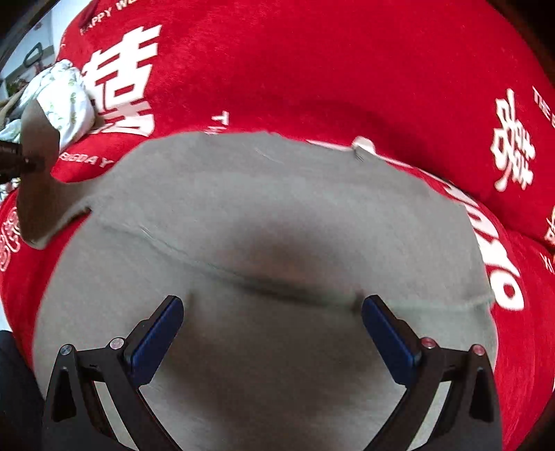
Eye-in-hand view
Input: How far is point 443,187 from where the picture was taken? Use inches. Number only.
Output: 10.5
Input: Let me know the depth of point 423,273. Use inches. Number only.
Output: 5.6
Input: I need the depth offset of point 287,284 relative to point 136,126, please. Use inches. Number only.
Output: -9.8
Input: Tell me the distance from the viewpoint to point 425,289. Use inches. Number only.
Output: 5.2
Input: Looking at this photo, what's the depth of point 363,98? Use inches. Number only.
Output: 9.1
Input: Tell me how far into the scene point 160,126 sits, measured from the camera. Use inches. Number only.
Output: 14.8
